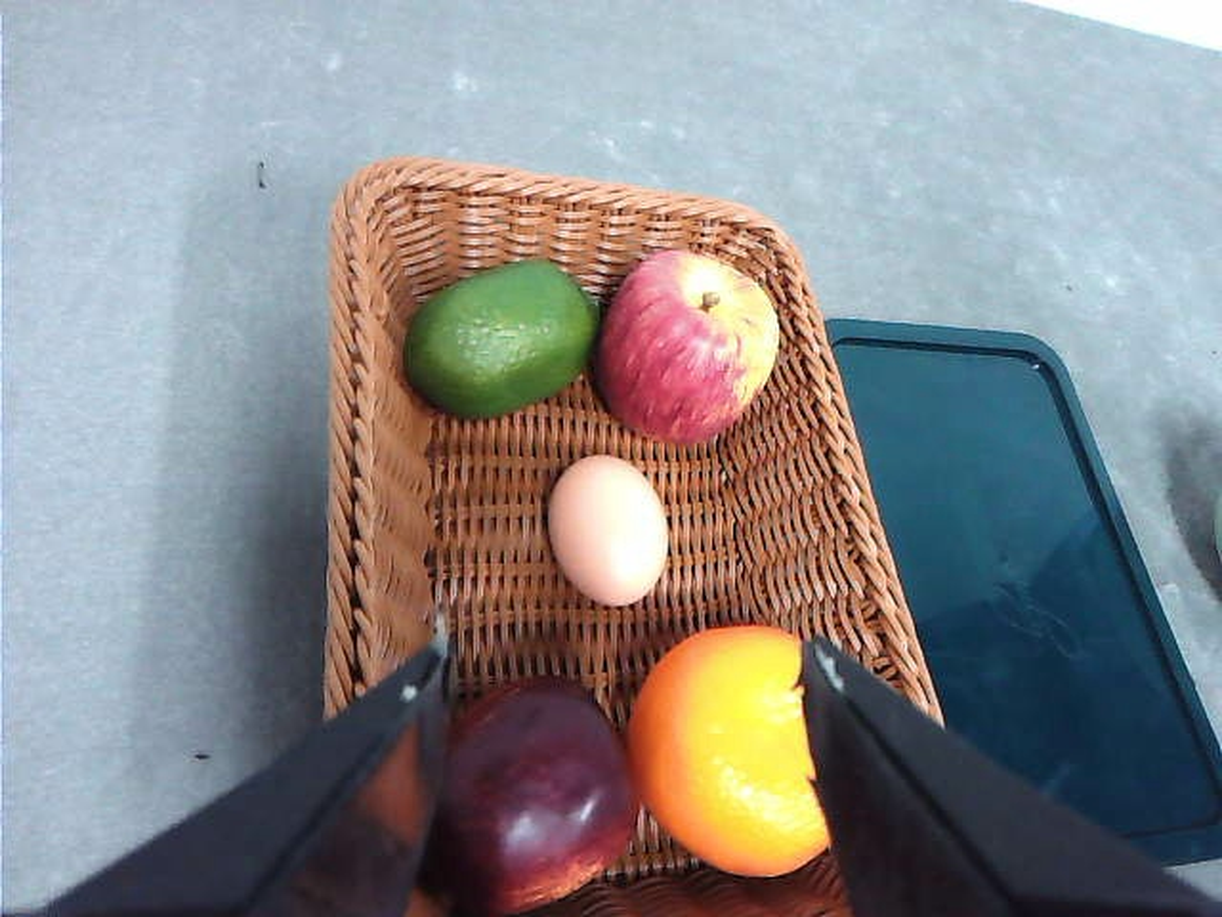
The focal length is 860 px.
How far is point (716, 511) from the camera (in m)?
0.373
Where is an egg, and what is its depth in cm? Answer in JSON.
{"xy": [608, 533], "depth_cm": 31.1}
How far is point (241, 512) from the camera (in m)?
0.322
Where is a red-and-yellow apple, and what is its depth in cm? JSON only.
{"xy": [690, 342], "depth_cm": 32.4}
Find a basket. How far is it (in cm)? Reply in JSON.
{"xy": [440, 497], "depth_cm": 33.7}
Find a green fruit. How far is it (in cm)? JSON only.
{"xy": [503, 339], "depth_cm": 31.8}
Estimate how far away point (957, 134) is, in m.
0.586
